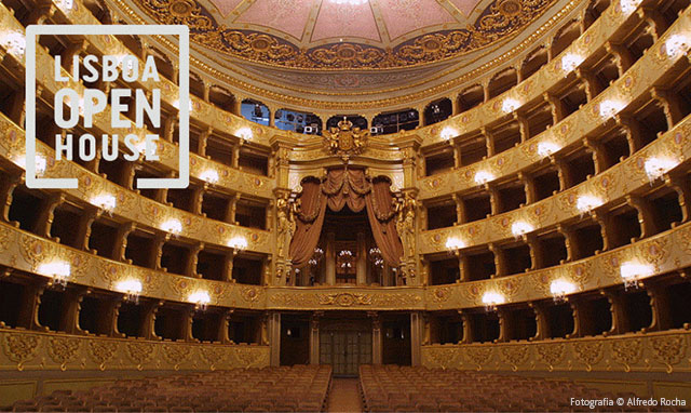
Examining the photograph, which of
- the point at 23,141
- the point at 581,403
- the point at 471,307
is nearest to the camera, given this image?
the point at 581,403

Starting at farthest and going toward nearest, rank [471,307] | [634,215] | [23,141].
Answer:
[471,307], [634,215], [23,141]

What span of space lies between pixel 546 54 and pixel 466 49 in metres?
3.55

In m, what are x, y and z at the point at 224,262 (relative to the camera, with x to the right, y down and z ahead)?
(-5.10, 2.34, 23.58)

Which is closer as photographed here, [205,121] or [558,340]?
[558,340]

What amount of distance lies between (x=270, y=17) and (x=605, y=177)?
14.1m

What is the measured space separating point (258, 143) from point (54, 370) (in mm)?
12729

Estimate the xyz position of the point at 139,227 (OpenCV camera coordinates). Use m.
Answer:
(-7.05, 0.72, 19.23)

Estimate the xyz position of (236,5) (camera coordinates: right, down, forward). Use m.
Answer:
(-4.22, -7.79, 21.83)

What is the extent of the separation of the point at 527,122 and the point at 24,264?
1772 centimetres

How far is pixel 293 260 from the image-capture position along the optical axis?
23.3 m

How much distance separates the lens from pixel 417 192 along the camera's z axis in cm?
2408

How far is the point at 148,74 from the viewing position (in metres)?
20.0

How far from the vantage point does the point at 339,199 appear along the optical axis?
945 inches

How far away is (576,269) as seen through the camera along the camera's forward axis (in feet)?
57.9

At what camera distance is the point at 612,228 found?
17547mm

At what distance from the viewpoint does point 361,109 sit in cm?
2689

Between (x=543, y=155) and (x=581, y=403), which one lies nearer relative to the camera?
(x=581, y=403)

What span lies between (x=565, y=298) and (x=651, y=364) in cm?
389

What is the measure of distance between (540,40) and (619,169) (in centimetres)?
758

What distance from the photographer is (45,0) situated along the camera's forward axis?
50.3ft

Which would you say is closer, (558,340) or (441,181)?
(558,340)

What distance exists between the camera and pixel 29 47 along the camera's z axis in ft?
45.3
